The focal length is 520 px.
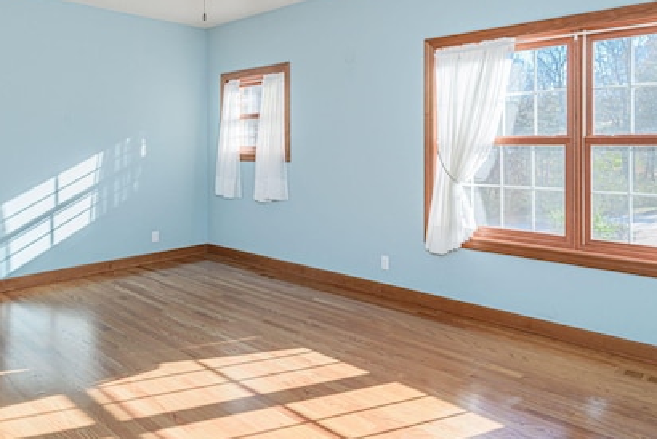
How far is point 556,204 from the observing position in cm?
369

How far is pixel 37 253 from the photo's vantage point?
5.41m

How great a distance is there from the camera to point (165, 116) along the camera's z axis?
636 centimetres

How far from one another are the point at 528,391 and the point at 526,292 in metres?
1.06

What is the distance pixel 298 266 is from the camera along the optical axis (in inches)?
222

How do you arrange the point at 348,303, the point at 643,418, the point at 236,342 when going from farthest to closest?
the point at 348,303, the point at 236,342, the point at 643,418

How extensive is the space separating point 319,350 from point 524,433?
1.51 meters

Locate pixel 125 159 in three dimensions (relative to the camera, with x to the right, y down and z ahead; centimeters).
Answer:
(-227, -68, 604)

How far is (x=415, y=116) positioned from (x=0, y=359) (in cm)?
347

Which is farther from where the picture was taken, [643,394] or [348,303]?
[348,303]

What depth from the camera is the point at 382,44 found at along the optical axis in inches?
181

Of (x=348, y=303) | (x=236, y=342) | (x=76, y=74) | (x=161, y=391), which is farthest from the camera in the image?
(x=76, y=74)

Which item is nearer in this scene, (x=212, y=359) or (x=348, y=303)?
(x=212, y=359)

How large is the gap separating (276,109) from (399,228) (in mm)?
2046

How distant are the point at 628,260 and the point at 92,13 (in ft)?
18.2

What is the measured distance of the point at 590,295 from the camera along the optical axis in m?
3.50

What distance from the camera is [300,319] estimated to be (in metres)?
4.27

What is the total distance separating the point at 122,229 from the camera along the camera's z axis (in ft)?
19.9

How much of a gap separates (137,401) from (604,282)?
2969 mm

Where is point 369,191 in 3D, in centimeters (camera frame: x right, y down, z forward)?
(39, -26, 487)

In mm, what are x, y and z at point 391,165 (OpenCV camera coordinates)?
(571, -481, 4642)

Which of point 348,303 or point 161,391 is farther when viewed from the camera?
point 348,303

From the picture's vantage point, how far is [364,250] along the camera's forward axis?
497cm
